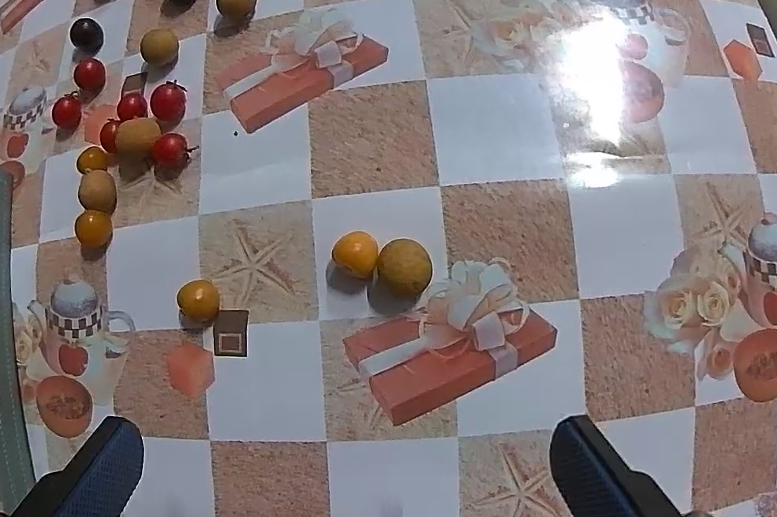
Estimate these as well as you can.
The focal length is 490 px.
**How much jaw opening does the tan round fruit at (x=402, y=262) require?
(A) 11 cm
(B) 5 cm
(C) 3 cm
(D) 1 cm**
(C)

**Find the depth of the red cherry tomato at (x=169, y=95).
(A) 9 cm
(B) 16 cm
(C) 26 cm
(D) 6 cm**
(C)

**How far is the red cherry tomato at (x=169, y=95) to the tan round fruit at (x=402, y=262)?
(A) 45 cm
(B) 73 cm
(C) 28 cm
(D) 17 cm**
(D)

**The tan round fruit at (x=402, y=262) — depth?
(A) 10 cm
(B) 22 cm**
(B)

